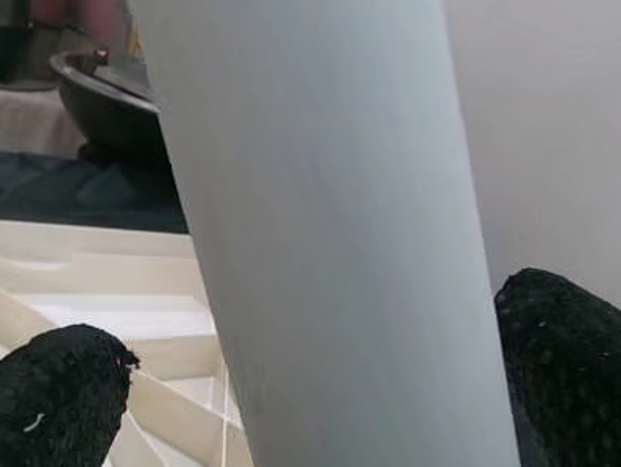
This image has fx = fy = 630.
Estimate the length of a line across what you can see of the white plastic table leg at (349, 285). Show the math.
Actual span ≈ 3.6 cm
Edges: (210, 309), (486, 263)
Apparent span = √((486 - 210)² + (309 - 263)²) = 280 px
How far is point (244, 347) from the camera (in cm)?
8.2
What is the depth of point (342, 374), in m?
0.07
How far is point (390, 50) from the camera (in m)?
0.07
